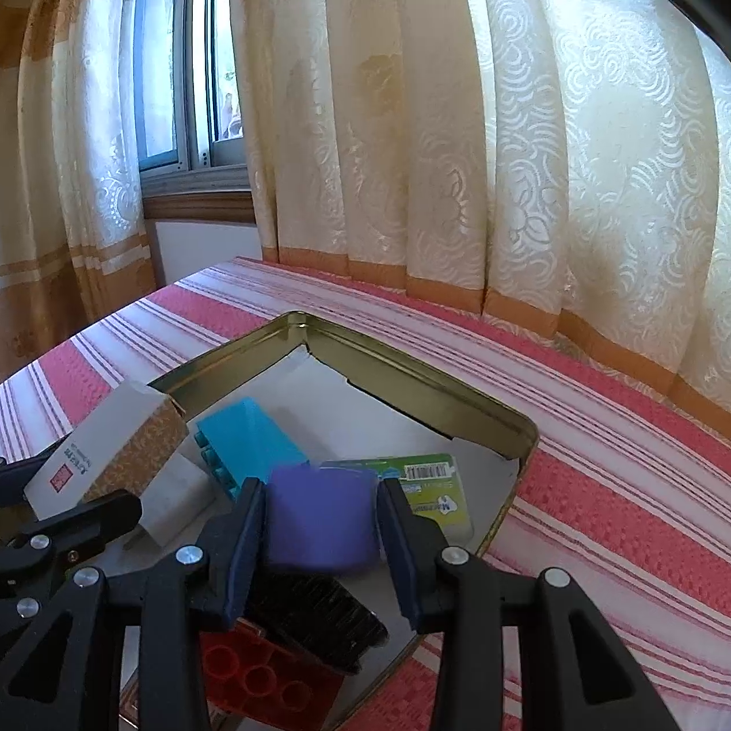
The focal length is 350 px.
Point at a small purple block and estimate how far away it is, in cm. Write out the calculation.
Location: (319, 510)
Edge pixels: (267, 518), (374, 519)
Apparent size = sqrt((374 - 267)^2 + (519 - 518)^2) = 107 px
Physical size ≈ 3.4 cm
Distance from the camera = focal length * physical size / apparent size = 350 * 3.4 / 107 = 11.1 cm
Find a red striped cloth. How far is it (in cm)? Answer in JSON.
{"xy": [594, 476], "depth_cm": 19.7}
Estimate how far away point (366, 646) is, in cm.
9.9
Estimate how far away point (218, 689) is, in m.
0.086
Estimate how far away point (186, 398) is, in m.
0.226
